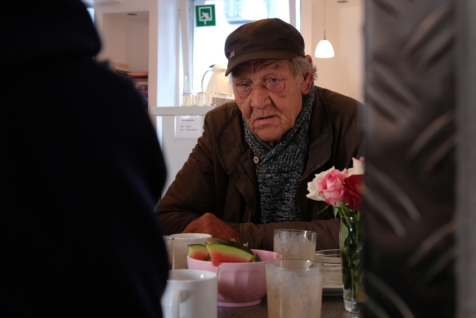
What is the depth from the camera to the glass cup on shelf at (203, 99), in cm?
324.6
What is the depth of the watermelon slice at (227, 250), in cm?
85.1
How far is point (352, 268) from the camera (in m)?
0.82
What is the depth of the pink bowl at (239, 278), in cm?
83.3
